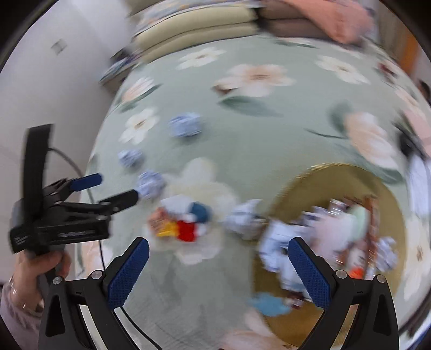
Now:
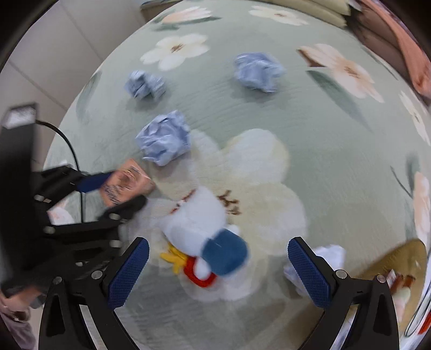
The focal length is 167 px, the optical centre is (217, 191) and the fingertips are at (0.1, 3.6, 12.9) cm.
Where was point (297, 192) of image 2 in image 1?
[226, 181]
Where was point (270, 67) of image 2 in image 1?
[187, 121]
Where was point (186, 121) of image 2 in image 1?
[157, 170]
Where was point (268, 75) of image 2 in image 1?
[188, 125]
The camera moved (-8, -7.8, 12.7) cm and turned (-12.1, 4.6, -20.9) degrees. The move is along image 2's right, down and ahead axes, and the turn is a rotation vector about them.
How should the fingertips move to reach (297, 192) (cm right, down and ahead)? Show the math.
In image 1: (226, 181)
Lens distortion: too large to triangulate
Depth by eye ~ 16.5 cm
Right of the camera ~ 8.7 cm
Down from the camera ~ 0.1 cm
Offset = (right, down, depth) - fingertips = (8.7, 0.1, 16.5) - (0.1, 3.6, 12.9) = (8.6, -3.5, 3.6) cm
Is that point where the fingertips would close? no
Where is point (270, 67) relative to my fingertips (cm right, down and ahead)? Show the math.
In image 1: (187, 121)
Lens distortion: too large to triangulate
Depth by eye ~ 15.1 cm
Right of the camera ~ 6.4 cm
Down from the camera ~ -14.8 cm
Offset = (right, down, depth) - fingertips = (6.4, -14.8, 15.1) - (0.1, 3.6, 12.9) = (6.3, -18.4, 2.2) cm
Is that point where the fingertips would close? no
